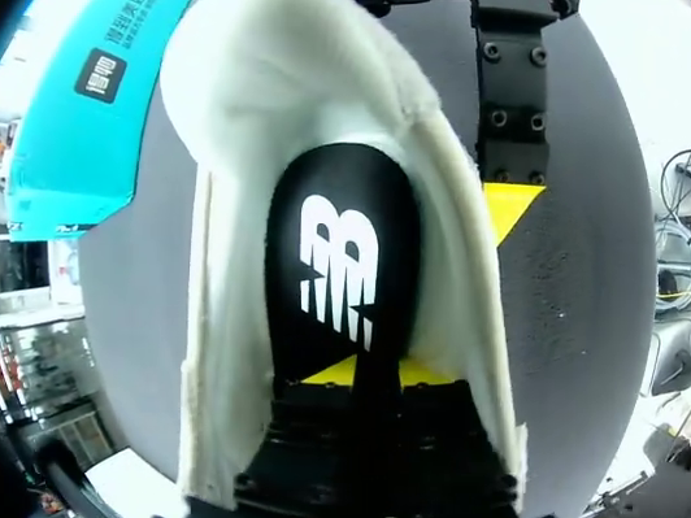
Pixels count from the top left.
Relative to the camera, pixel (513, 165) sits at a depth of 2.6 inches.
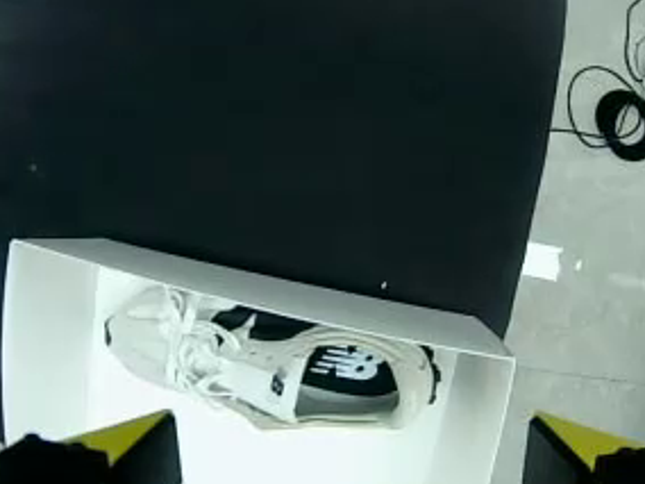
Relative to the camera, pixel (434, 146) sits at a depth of 16.4 inches.
